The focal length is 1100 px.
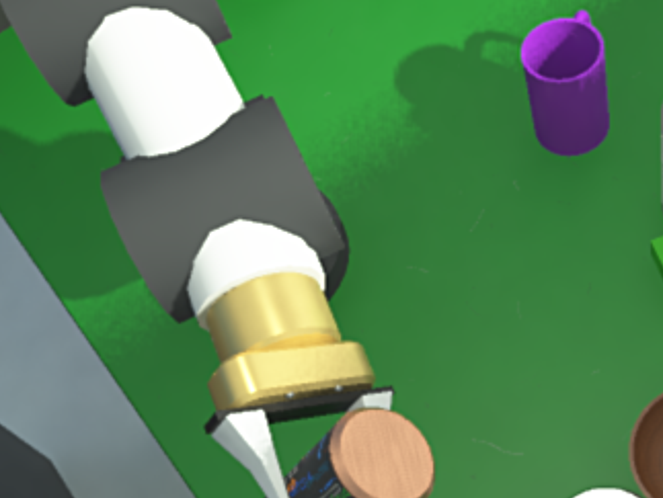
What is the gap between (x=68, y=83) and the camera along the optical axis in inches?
29.99

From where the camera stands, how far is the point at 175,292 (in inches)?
27.80

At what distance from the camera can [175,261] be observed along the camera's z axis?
696 mm

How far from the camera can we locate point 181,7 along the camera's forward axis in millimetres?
747

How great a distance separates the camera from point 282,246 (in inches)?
27.17

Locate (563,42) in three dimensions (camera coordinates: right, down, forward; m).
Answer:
(0.197, -0.176, 0.937)

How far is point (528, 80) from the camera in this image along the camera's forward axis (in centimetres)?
91.3

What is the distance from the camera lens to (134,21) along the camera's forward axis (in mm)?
737

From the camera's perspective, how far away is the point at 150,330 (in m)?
0.983

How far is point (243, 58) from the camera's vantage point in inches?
44.31
